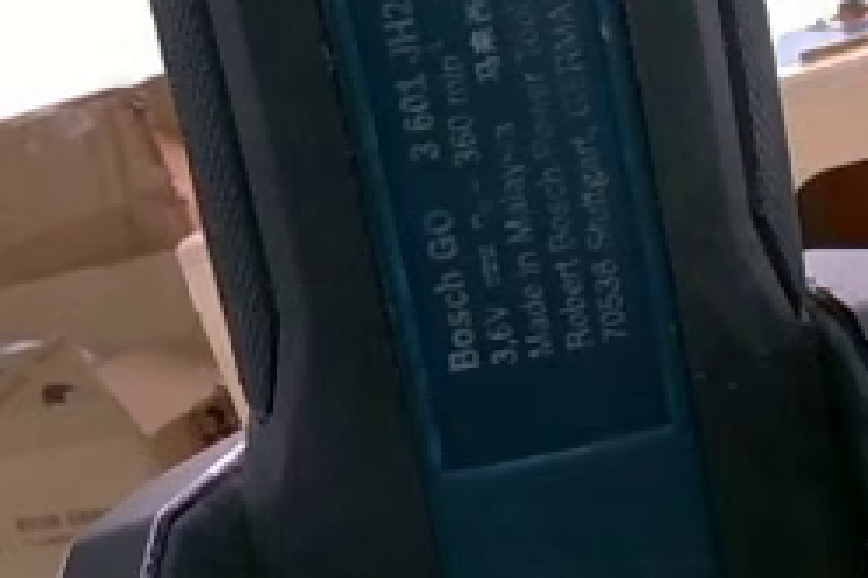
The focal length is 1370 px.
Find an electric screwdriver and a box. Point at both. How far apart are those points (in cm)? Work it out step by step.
Electric screwdriver: at (470, 61), depth ≈ 6.8 cm
Box: at (50, 376), depth ≈ 51.8 cm
Offset across the image ≈ 14.3 cm
Depth offset = 51.8 − 6.8 = 45.0 cm
Total distance = √(offset across the image² + depth offset²) = √(14.3² + 45.0²) = 47.2 cm
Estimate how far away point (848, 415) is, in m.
0.074
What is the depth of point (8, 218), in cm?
65.6
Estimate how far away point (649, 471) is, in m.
0.073
